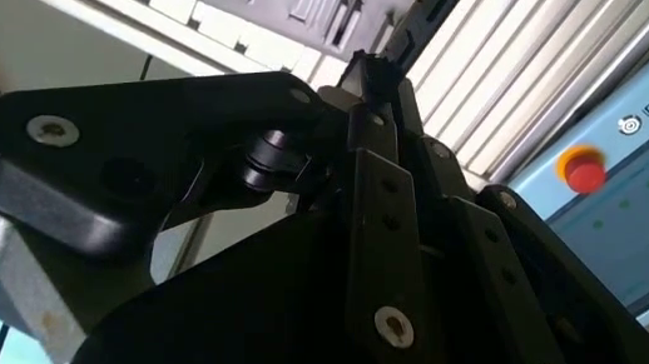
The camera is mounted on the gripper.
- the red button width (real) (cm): 2.8
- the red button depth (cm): 37.7
